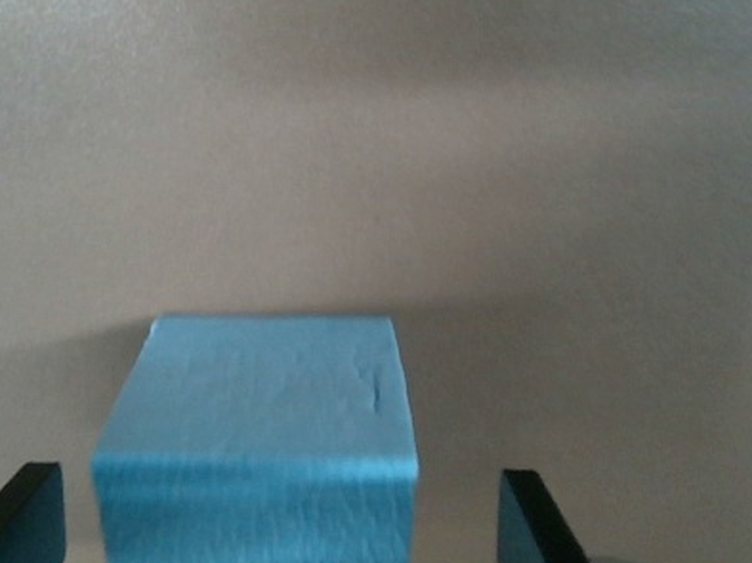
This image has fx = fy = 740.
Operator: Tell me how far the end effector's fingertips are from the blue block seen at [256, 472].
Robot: 4.6 centimetres.
